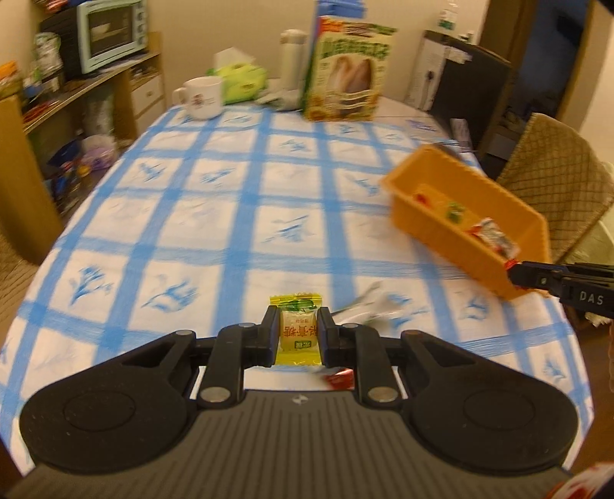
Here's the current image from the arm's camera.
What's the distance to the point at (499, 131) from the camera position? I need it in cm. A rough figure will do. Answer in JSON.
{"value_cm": 247}
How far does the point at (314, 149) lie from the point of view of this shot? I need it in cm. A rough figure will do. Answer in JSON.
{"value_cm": 52}
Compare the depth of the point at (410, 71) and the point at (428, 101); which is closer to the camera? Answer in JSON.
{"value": "point at (428, 101)"}
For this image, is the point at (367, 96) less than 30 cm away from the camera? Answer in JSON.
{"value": false}
